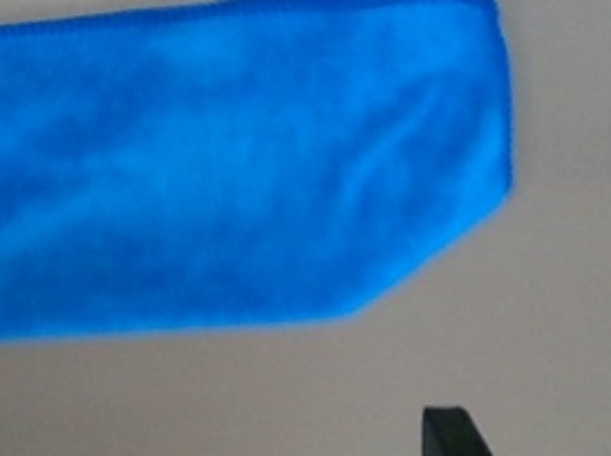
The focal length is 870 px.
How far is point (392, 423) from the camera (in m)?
0.418
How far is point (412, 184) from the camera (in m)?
0.389
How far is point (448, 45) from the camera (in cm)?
37.1
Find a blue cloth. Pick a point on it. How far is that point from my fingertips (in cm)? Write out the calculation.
Where the fingertips would meet: at (168, 425), depth: about 16.4 cm
Blue cloth: at (256, 157), depth: about 39.1 cm
Forward = object depth - fingertip depth = 39.1 - 16.4 = 22.7 cm
Right of the fingertips: about 2.5 cm
Down from the fingertips: about -3.9 cm
Distance = sqrt(forward^2 + right^2 + down^2) = sqrt(22.7^2 + 2.5^2 + (-3.9)^2) = 23.2 cm
